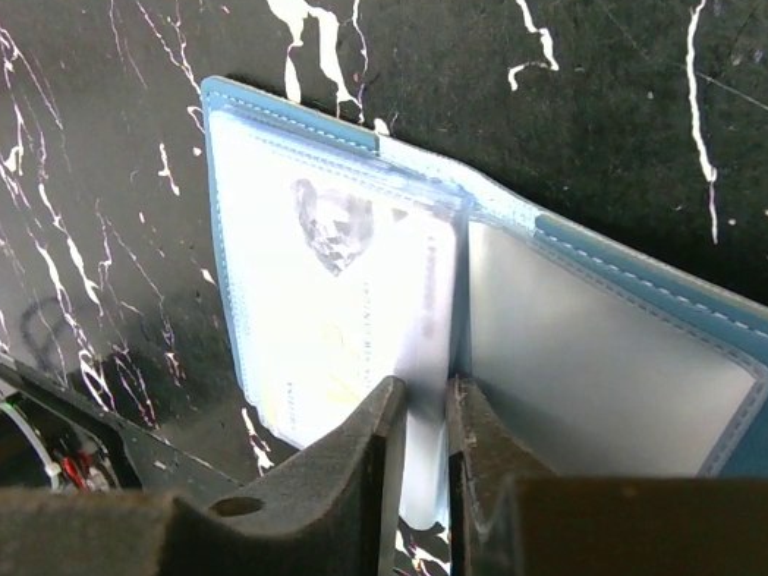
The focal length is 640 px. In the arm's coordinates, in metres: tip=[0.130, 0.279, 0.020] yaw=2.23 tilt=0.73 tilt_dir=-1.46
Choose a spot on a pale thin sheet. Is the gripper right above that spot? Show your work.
Pale thin sheet: pixel (425, 462)
Spot straight below the gripper: (446, 372)
Error right in the image ≈ 0.002 m
Error up in the image ≈ -0.020 m
Image right, in the arm's axes = (cos(yaw), sin(yaw)) = (cos(2.23), sin(2.23)) = (-0.612, 0.790)
Image up, in the arm's axes = (-sin(yaw), cos(yaw)) = (-0.790, -0.612)
Move = error right × image right + error up × image up = 0.002 × (-0.612, 0.790) + (-0.020) × (-0.790, -0.612) = (0.015, 0.014) m
Goal = tip + move = (0.130, 0.279) + (0.015, 0.014) = (0.145, 0.293) m
Length of the move = √(0.015² + 0.014²) = 0.021 m
Lined up (within 0.02 m)? 0.021 ≥ 0.02, so no
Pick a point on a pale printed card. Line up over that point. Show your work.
Pale printed card: pixel (324, 309)
Spot straight below the gripper: (446, 372)
Error right in the image ≈ -0.027 m
Error up in the image ≈ 0.014 m
Image right, in the arm's axes = (cos(yaw), sin(yaw)) = (cos(2.23), sin(2.23)) = (-0.612, 0.790)
Image up, in the arm's axes = (-sin(yaw), cos(yaw)) = (-0.790, -0.612)
Move = error right × image right + error up × image up = -0.027 × (-0.612, 0.790) + 0.014 × (-0.790, -0.612) = (0.005, -0.030) m
Goal = tip + move = (0.130, 0.279) + (0.005, -0.030) = (0.135, 0.249) m
Length of the move = √(0.005² + (-0.030)²) = 0.030 m
Lined up before moving (within 0.02 m)? 0.030 ≥ 0.02, so no
